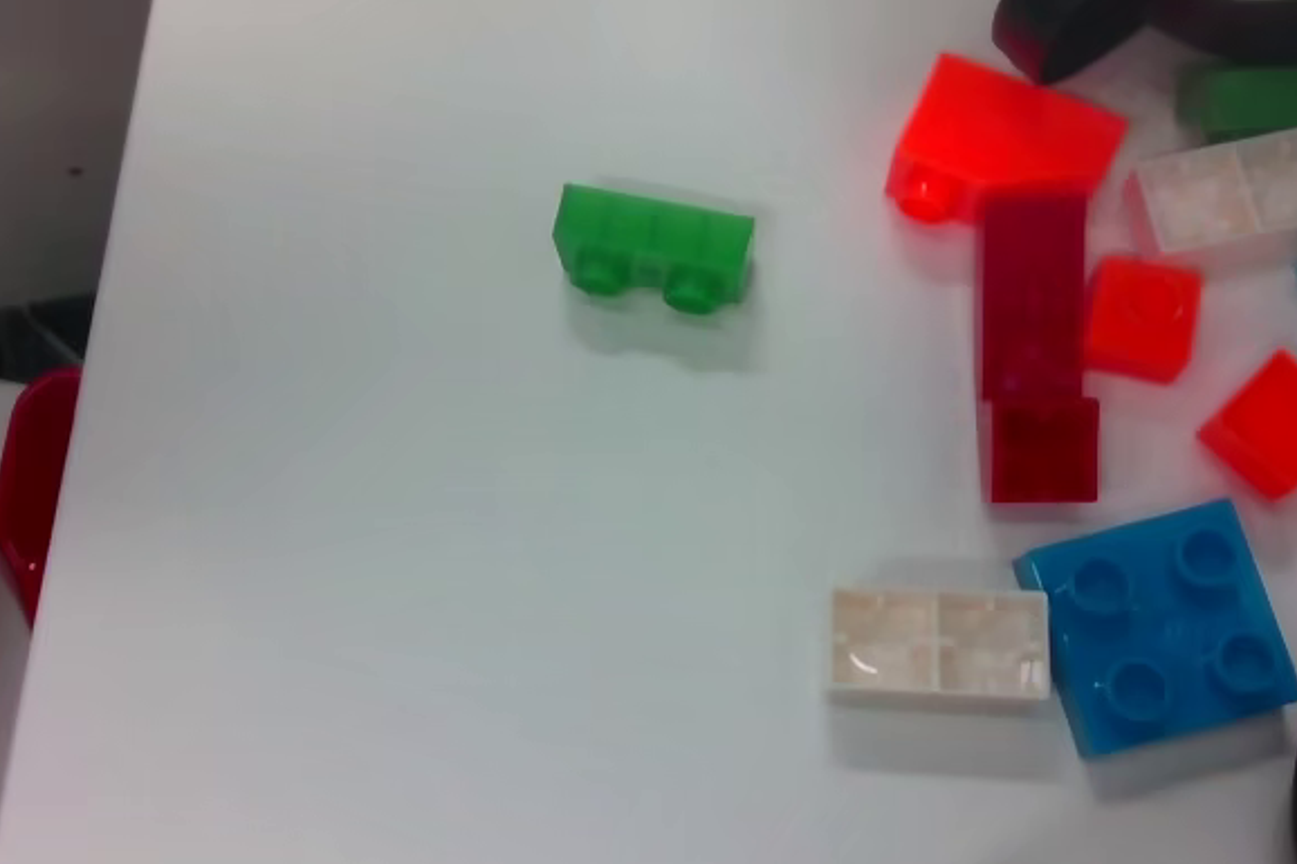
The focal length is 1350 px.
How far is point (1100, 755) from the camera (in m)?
0.21
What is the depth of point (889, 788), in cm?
20.9
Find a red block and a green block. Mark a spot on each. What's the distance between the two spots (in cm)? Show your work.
Red block: at (986, 131), depth ≈ 22.2 cm
Green block: at (618, 241), depth ≈ 22.2 cm
Difference in the image plane ≈ 6.2 cm
Depth difference = 22.2 − 22.2 = 0.0 cm
Straight-line distance = √(difference in the image plane² + depth difference²) = √(6.2² + 0.0²) = 6.2 cm
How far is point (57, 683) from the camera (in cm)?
22.3
